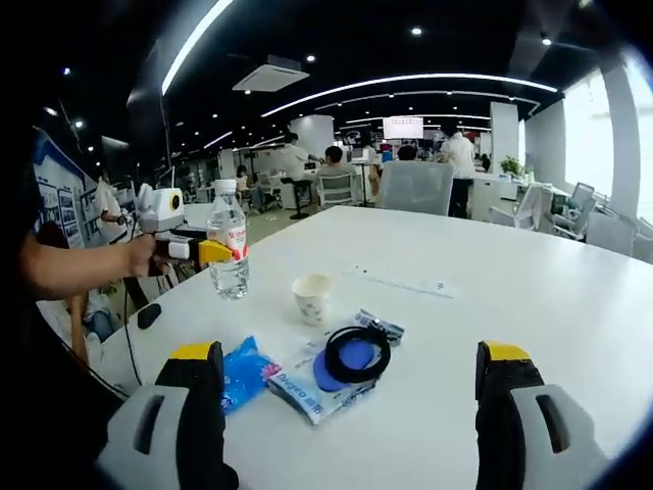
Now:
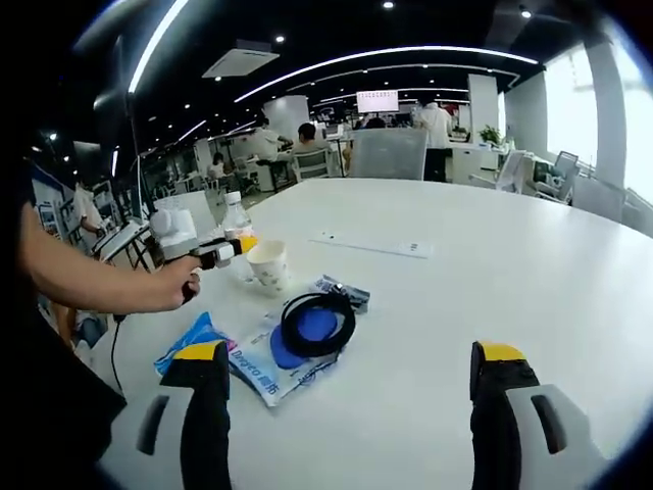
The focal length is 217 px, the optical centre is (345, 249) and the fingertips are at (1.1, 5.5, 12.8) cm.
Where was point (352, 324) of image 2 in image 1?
[388, 355]
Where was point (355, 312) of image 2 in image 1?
[390, 345]
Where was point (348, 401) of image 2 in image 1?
[383, 421]
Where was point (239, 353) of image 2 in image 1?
[283, 376]
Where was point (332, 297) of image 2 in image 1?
[370, 331]
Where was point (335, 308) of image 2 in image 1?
[372, 340]
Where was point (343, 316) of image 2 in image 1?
[379, 348]
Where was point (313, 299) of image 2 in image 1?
[353, 331]
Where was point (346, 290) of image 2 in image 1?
[383, 325]
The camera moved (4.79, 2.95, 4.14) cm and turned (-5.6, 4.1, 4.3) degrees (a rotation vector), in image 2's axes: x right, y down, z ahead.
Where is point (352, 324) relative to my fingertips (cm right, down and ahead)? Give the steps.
In image 1: (388, 355)
Lens distortion: too large to triangulate
Estimated depth ≈ 28.9 cm
Right of the camera ≈ 0.9 cm
Down from the camera ≈ 10.4 cm
Offset = (right, down, depth) - fingertips = (0.9, 10.4, 28.9) - (1.1, 5.5, 12.8) = (-0.2, 4.9, 16.1) cm
Between the fingers? no
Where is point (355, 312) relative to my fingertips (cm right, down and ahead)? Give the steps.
In image 1: (390, 345)
Lens distortion: too large to triangulate
Estimated depth ≈ 32.1 cm
Right of the camera ≈ 1.4 cm
Down from the camera ≈ 9.6 cm
Offset = (right, down, depth) - fingertips = (1.4, 9.6, 32.1) - (1.1, 5.5, 12.8) = (0.3, 4.1, 19.3) cm
Between the fingers? no
